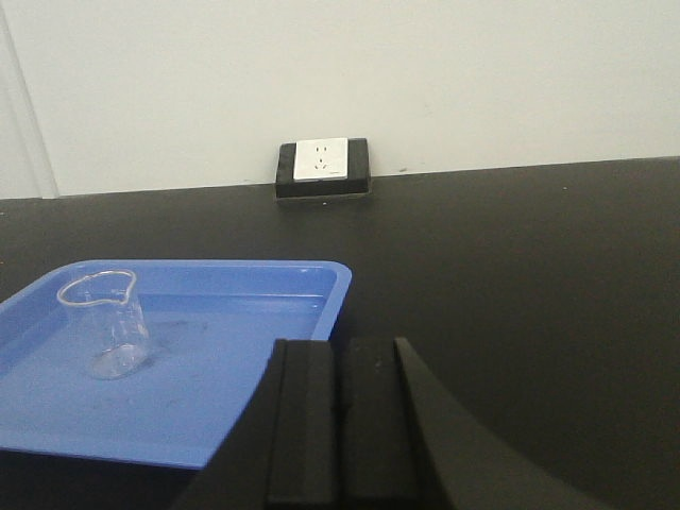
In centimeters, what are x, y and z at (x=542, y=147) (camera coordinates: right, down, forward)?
(33.2, -14.9, 86.4)

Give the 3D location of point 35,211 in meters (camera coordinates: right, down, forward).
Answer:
(-0.503, -0.043, 0.870)

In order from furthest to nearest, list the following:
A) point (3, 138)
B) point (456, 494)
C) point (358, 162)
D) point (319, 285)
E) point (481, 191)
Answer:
point (3, 138) > point (358, 162) > point (481, 191) > point (319, 285) > point (456, 494)

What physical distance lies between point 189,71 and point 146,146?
15.6cm

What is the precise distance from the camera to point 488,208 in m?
0.704

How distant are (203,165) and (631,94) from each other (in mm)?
706

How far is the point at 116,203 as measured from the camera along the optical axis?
0.873 m

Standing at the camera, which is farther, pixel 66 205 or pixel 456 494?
pixel 66 205

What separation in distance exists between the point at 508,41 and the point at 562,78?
10.3cm

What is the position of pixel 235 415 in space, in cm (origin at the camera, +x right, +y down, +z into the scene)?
(-7.4, 12.5, 36.9)

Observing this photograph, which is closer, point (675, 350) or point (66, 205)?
point (675, 350)

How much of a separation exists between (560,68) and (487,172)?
189 millimetres

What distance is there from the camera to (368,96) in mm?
852

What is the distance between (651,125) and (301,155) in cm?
56.0

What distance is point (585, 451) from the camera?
315mm

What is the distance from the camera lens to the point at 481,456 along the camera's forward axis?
0.247 ft

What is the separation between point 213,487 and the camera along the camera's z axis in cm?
7.1

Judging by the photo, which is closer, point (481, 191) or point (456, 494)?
point (456, 494)

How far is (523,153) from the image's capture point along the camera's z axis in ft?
2.857

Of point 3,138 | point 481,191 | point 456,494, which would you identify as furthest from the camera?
point 3,138

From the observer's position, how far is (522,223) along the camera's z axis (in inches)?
25.39

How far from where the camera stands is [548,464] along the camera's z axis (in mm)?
309

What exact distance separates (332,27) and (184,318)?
0.528m
